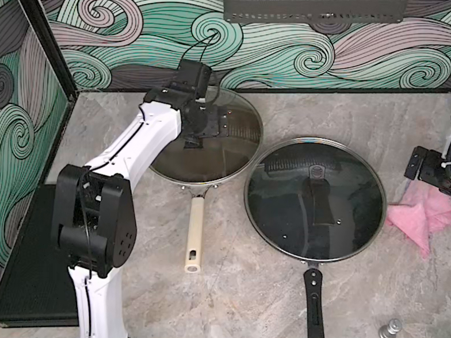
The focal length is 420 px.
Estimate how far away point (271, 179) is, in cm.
112.7
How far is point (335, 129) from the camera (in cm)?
114.9
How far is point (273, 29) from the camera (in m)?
1.111
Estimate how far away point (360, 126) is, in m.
1.155
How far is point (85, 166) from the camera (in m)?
0.546
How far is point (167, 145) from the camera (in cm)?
67.0
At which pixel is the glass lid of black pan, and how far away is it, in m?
(314, 200), 1.062 m
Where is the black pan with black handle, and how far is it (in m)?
(314, 202), 1.062 m
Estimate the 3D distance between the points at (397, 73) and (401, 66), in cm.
2.3
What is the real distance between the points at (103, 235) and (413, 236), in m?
0.669
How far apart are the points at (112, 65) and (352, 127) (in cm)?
70.7
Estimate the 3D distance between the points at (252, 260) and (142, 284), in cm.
23.5
